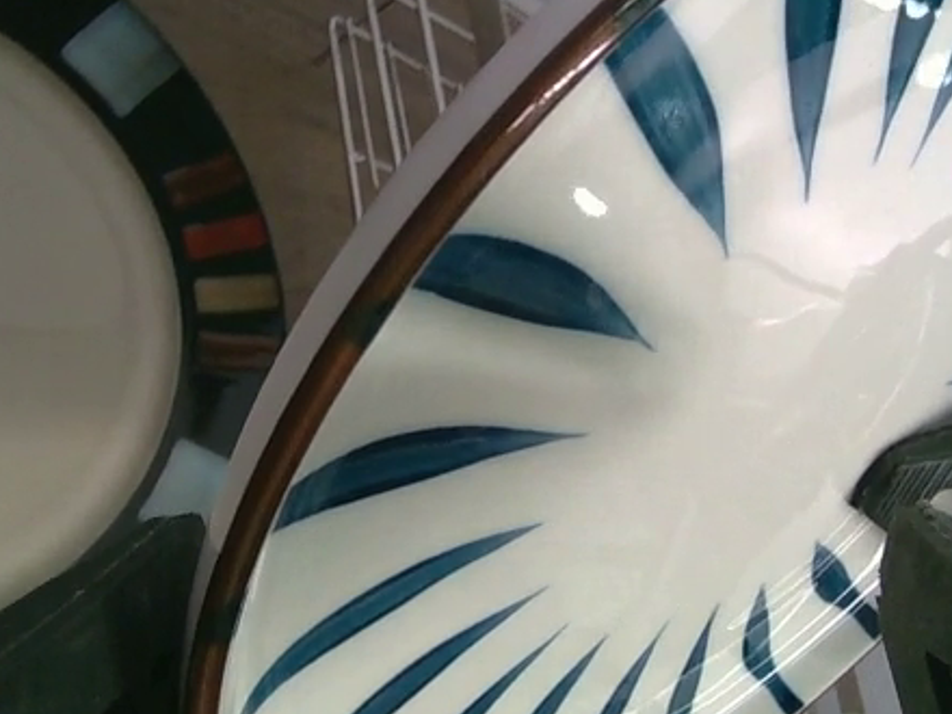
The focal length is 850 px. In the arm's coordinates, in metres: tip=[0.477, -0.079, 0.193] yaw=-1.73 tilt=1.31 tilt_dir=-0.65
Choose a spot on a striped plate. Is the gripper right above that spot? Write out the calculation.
Striped plate: pixel (751, 338)
Going straight down, the gripper lands at: (410, 585)
Offset right in the picture ~ 0.028 m
Offset up in the picture ~ 0.037 m
Picture right, in the arm's axes = (cos(yaw), sin(yaw)) = (cos(-1.73), sin(-1.73)) = (-0.159, -0.987)
Picture up, in the arm's axes = (-sin(yaw), cos(yaw)) = (0.987, -0.159)
Move = offset right * picture right + offset up * picture up = 0.028 * (-0.159, -0.987) + 0.037 * (0.987, -0.159) = (0.032, -0.034) m
New position = tip + move = (0.477, -0.079) + (0.032, -0.034) = (0.509, -0.113) m
Distance to move = sqrt(0.032**2 + (-0.034)**2) = 0.047 m
Lined up (within 0.02 m)? 0.047 >= 0.02, so no
